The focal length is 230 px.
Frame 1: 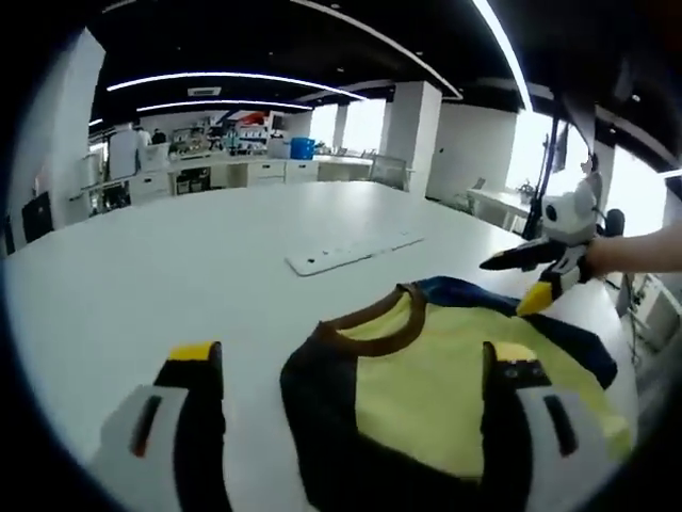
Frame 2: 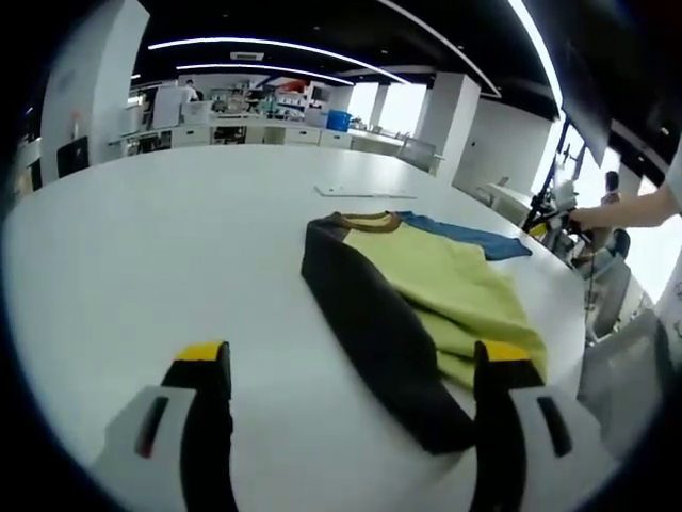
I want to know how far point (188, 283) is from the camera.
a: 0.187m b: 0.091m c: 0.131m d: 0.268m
a
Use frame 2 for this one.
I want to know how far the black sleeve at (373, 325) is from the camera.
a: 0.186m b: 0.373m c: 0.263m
a
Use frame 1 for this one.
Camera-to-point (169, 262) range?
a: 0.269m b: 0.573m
a
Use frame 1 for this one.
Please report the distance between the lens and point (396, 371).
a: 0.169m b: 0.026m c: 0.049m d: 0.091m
a
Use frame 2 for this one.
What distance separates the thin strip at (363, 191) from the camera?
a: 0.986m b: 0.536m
b
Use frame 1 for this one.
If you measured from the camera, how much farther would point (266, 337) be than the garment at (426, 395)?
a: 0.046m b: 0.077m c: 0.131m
a
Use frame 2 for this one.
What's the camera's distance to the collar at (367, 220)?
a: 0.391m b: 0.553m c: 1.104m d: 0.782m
a
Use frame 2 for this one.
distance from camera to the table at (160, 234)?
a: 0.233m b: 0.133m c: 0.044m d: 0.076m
a
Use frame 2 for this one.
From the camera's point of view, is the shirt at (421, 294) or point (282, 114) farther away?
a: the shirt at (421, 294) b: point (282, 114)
b
